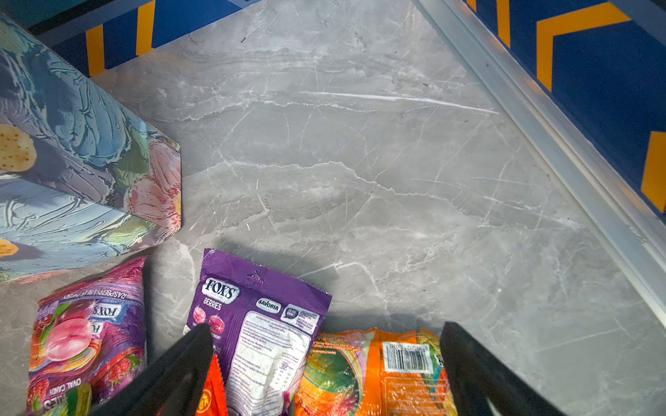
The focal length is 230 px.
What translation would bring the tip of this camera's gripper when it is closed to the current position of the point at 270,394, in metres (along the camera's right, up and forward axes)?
(-0.039, -0.084, 0.079)

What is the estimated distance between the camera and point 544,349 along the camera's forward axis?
0.610 ft

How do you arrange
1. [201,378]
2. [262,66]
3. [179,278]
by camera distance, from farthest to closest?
1. [262,66]
2. [179,278]
3. [201,378]

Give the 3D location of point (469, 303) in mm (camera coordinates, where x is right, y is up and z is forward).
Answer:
(126, -84, 203)

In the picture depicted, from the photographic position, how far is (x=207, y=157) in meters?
0.296

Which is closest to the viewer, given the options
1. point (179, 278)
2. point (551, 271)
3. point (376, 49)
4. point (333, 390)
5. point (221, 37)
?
point (333, 390)

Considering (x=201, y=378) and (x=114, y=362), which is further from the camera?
(x=114, y=362)

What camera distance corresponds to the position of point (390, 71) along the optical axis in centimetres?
29.4

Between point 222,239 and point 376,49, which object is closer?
point 222,239

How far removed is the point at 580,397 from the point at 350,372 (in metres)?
0.172

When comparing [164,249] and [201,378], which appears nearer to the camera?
[201,378]

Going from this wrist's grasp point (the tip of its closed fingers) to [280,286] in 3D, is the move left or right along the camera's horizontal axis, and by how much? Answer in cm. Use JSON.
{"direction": "left", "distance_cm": 3.8}

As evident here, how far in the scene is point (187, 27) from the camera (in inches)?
14.70

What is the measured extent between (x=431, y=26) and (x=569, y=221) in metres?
0.265

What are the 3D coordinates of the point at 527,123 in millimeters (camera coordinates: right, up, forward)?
(220, 79, 254)

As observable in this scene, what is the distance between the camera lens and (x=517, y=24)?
0.310 meters

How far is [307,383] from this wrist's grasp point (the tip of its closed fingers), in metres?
0.118

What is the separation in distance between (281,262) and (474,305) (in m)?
0.180

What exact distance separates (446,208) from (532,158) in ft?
0.328

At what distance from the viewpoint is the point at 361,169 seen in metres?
0.259

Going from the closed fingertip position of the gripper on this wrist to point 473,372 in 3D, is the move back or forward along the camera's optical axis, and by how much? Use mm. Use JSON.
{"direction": "back", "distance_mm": 20}

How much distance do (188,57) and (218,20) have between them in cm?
7.8

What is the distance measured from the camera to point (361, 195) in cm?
24.9

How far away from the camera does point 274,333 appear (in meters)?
0.181

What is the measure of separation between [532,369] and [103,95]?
1.392 ft

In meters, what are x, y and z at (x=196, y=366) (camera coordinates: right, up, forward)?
(-0.046, -0.056, 0.085)

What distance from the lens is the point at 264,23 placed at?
35.9 centimetres
